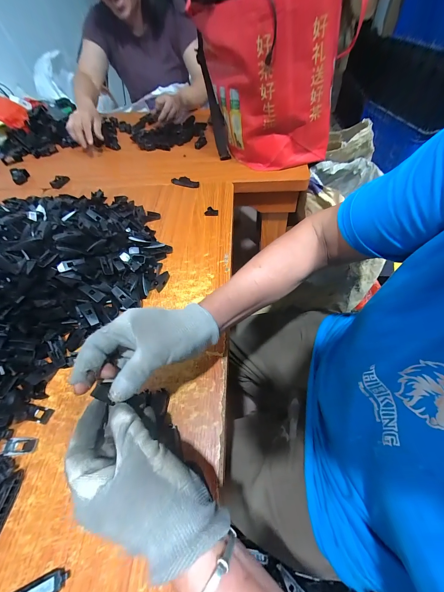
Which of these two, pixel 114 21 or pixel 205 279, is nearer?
pixel 205 279

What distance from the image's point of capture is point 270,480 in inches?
13.32

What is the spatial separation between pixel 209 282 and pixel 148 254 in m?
0.141

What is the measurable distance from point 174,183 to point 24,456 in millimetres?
594

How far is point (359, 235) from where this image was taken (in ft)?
0.868

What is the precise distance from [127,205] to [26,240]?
8.50 inches

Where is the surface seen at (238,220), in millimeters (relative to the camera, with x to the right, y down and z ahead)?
(118, -481, 1495)

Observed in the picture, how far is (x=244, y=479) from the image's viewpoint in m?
0.346

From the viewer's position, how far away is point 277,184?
61.3 centimetres

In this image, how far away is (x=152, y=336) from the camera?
0.797 ft

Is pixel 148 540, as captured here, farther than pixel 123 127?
No

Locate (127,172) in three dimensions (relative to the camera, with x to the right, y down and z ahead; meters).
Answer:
(-0.258, -0.348, 0.679)

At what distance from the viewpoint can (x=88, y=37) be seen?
2.528 feet

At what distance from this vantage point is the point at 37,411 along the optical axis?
1.136 feet

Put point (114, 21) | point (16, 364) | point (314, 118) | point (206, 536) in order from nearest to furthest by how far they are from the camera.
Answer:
point (206, 536) → point (16, 364) → point (314, 118) → point (114, 21)

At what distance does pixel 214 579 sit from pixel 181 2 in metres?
1.512

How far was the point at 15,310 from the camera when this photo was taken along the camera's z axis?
0.354 m

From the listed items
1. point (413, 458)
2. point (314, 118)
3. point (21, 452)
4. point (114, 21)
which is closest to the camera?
point (413, 458)

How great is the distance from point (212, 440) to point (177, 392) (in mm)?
77

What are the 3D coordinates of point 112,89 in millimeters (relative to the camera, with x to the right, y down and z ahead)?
(-485, -939, 1099)

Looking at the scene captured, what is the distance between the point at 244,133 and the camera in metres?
0.584

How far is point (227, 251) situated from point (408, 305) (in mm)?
323
